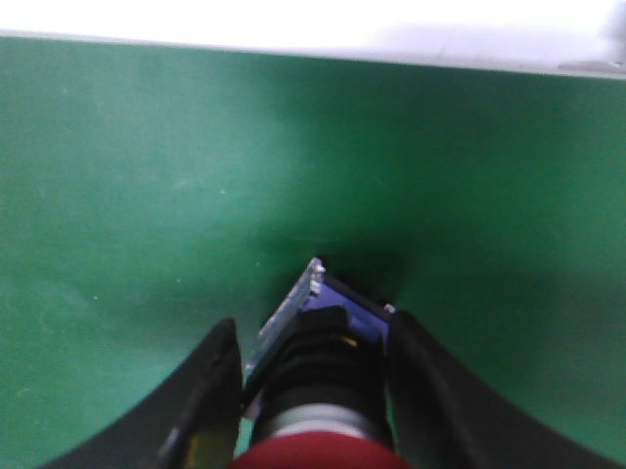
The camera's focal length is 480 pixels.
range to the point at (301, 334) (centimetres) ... 11
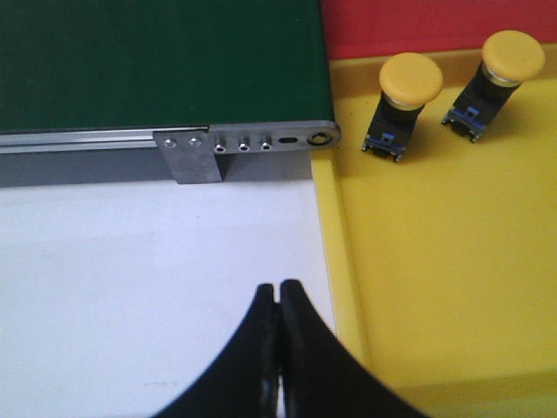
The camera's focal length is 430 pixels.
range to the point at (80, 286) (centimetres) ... 29
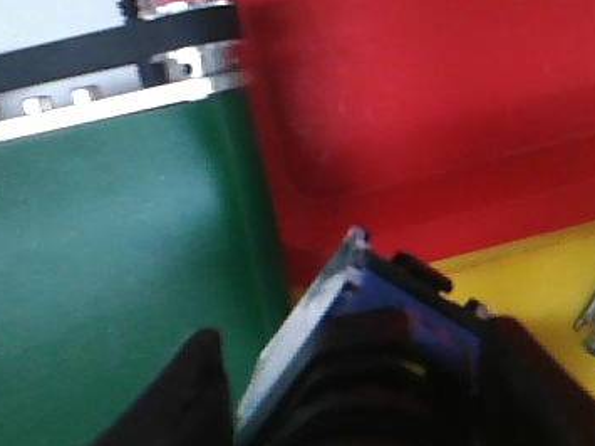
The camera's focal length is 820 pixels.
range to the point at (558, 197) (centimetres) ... 26
